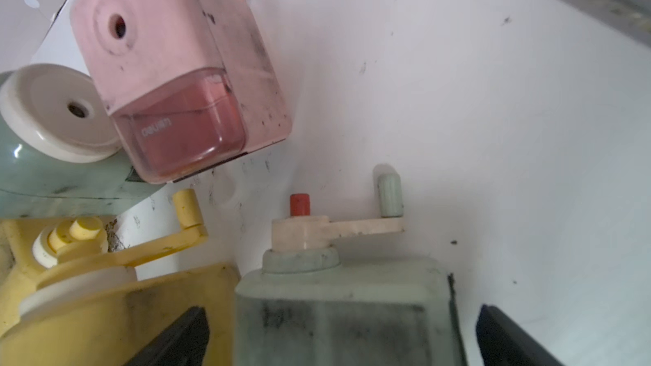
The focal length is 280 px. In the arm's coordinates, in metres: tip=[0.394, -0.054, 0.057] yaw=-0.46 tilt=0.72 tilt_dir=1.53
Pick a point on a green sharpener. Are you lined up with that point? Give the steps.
Green sharpener: pixel (348, 358)
Spot straight below the gripper: (344, 321)
Offset right in the image ≈ 0.004 m
Offset up in the image ≈ -0.007 m
Image right, in the arm's axes = (cos(yaw), sin(yaw)) = (cos(-0.46), sin(-0.46)) = (0.896, -0.444)
Image up, in the arm's axes = (-sin(yaw), cos(yaw)) = (0.444, 0.896)
Move = offset right × image right + offset up × image up = 0.004 × (0.896, -0.444) + (-0.007) × (0.444, 0.896) = (0.000, -0.008) m
New position = tip + move = (0.394, -0.054) + (0.000, -0.008) = (0.394, -0.062) m
Length of the move = √(0.000² + (-0.008)²) = 0.008 m
Lined up (within 0.02 m)? 0.008 < 0.02, so yes
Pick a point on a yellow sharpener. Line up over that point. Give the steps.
Yellow sharpener: pixel (92, 320)
Spot straight below the gripper: (344, 321)
Offset right in the image ≈ -0.082 m
Offset up in the image ≈ -0.001 m
Image right, in the arm's axes = (cos(yaw), sin(yaw)) = (cos(-0.46), sin(-0.46)) = (0.896, -0.444)
Image up, in the arm's axes = (-sin(yaw), cos(yaw)) = (0.444, 0.896)
Move = offset right × image right + offset up × image up = -0.082 × (0.896, -0.444) + (-0.001) × (0.444, 0.896) = (-0.074, 0.036) m
New position = tip + move = (0.394, -0.054) + (-0.074, 0.036) = (0.320, -0.018) m
Length of the move = √((-0.074)² + 0.036²) = 0.082 m
Lined up to begin with (within 0.02 m)? 0.082 ≥ 0.02, so no
